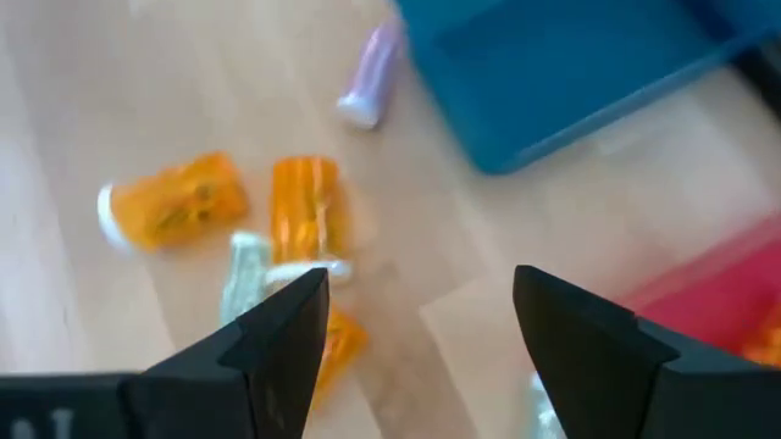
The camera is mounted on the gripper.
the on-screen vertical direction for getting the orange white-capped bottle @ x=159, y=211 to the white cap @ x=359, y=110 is up
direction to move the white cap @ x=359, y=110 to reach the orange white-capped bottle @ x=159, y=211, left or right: left
